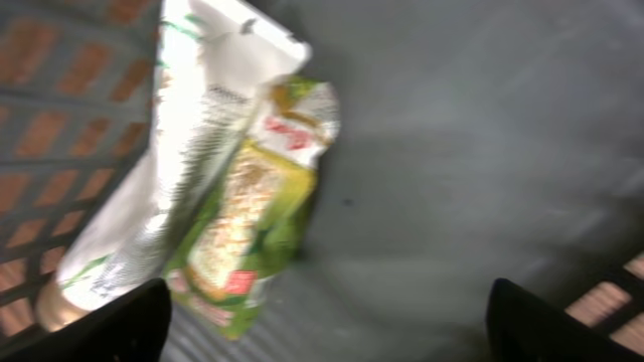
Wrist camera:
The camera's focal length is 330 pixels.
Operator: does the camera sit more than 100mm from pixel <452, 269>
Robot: yep
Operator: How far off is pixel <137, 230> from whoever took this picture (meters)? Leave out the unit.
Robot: 0.163
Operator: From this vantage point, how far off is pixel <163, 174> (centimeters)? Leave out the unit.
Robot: 15.3
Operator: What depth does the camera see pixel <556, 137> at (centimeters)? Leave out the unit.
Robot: 17.1
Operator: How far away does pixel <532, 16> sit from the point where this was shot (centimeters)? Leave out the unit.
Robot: 16.4
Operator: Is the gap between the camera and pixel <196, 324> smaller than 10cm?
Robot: nope
